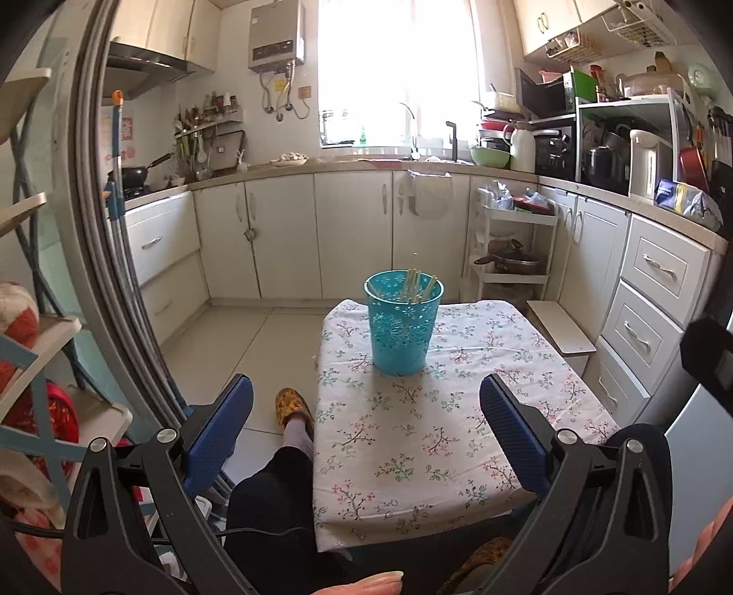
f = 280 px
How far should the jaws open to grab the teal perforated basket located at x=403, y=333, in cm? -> That'd be about 11.0 cm.
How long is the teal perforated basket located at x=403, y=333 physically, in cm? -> Roughly 19.4 cm.
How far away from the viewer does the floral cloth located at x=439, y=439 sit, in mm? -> 365 mm or so.
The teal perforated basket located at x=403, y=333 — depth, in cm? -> The camera is 44.5 cm from the teal perforated basket located at x=403, y=333.
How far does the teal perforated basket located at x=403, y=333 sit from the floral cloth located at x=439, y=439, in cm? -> Somewhere around 17.6 cm.
